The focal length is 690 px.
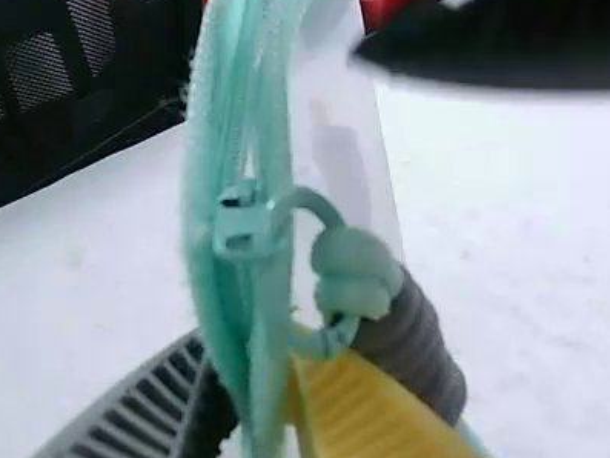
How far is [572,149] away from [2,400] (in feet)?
1.203

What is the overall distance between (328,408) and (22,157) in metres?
0.564

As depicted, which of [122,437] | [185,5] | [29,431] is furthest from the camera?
[185,5]

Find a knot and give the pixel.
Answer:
(352, 268)

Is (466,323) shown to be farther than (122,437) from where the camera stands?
Yes

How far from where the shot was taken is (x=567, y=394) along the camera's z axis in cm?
30.7

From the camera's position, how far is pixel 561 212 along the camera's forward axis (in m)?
0.403

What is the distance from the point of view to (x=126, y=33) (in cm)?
60.5

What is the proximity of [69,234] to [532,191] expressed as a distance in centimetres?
29.8

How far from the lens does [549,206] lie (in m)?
0.409

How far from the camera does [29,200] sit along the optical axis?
0.501 m

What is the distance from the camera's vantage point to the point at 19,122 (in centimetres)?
58.9

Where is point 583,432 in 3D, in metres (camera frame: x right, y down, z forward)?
(0.113, 0.083, 0.291)

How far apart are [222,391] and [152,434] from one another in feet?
0.056

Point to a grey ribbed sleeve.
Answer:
(423, 352)

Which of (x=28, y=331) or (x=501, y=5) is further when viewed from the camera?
(x=28, y=331)

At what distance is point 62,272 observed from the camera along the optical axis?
429 millimetres

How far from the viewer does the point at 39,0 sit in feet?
1.756

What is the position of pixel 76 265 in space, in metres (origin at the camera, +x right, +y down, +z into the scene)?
(-0.143, 0.023, 0.432)

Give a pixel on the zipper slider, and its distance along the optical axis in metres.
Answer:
[242,225], 0.108 metres
